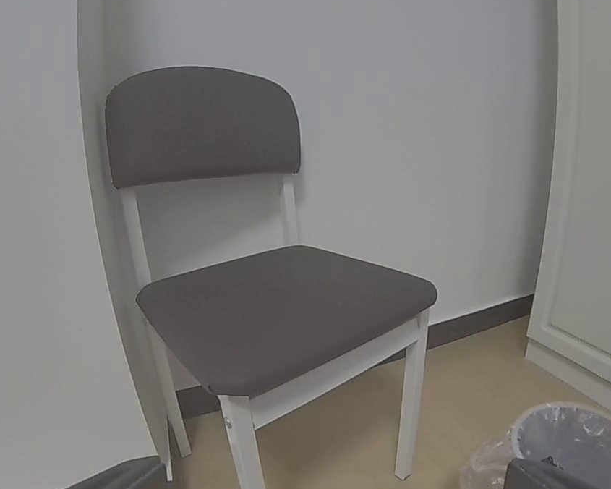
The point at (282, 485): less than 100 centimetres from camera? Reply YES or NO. YES.
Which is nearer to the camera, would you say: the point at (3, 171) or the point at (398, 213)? The point at (3, 171).
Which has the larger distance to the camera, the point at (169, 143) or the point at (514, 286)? The point at (514, 286).
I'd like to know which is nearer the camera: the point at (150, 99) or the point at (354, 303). The point at (354, 303).
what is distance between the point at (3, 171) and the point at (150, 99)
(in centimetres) 26.7 centimetres.
